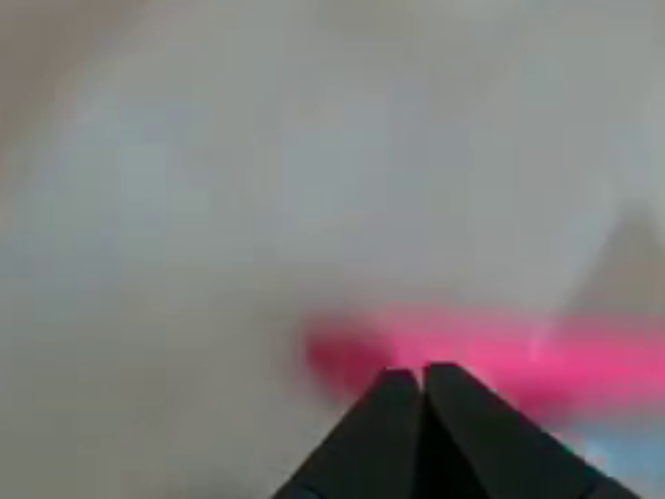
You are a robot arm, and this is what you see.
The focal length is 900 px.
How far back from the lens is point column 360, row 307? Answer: 5.8 in
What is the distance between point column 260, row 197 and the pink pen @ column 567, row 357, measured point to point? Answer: 2.5 in
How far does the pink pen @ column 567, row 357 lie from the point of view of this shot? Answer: 6.3 in
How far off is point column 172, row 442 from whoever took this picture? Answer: 5.2 in
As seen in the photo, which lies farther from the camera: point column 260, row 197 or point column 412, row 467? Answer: point column 260, row 197
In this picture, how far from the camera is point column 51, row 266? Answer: 5.0 in
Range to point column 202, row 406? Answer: 5.3 in
